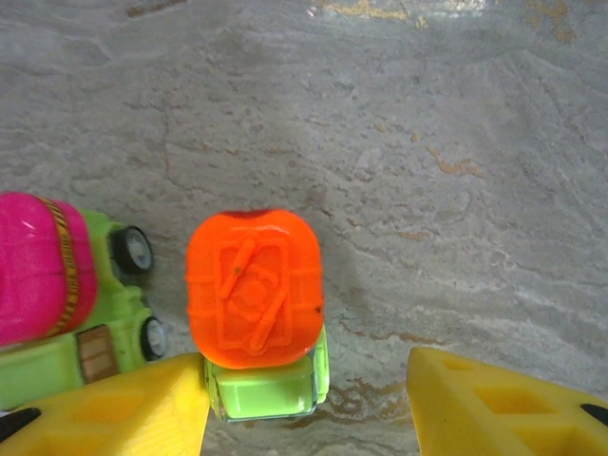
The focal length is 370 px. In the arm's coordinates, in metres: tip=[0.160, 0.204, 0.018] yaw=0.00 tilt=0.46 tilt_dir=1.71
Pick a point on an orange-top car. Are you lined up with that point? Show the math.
Orange-top car: at (252, 304)
Spot straight below the gripper: (309, 368)
Gap right in the image ≈ -0.008 m
Gap up in the image ≈ 0.021 m
Image right, in the arm's axes = (cos(yaw), sin(yaw)) = (cos(0.00), sin(0.00)) = (1.000, 0.000)
Image up, in the arm's axes = (-sin(yaw), cos(yaw)) = (0.000, 1.000)
Move = gap right × image right + gap up × image up = -0.008 × (1.000, 0.000) + 0.021 × (0.000, 1.000) = (-0.008, 0.021) m
Goal = tip + move = (0.160, 0.204) + (-0.008, 0.021) = (0.152, 0.225) m
Length of the move = √((-0.008)² + 0.021²) = 0.022 m
Lined up (within 0.02 m)? 0.022 ≥ 0.02, so no
